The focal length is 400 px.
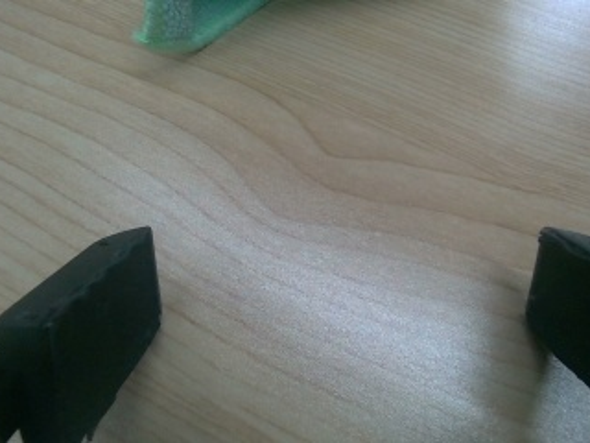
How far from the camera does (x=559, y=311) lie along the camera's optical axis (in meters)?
0.077

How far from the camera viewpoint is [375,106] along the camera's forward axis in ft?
0.420

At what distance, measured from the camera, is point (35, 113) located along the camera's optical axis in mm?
131

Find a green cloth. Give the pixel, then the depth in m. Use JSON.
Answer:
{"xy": [194, 21], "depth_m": 0.136}

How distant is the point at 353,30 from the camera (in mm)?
145

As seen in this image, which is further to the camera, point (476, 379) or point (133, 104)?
point (133, 104)

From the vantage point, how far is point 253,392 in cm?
9.1

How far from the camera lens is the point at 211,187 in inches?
4.55

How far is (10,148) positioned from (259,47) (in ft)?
0.284

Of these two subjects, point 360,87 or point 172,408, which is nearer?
point 172,408

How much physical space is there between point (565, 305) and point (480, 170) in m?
0.051

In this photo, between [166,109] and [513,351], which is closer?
[513,351]

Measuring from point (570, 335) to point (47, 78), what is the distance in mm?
167

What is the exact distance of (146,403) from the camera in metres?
0.090

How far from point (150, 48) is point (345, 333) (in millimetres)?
119

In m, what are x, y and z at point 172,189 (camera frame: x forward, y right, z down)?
(0.116, -0.035, -0.009)

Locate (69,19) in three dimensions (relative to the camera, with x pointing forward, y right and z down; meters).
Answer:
(0.152, -0.085, -0.076)

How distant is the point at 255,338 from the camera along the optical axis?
0.315 ft
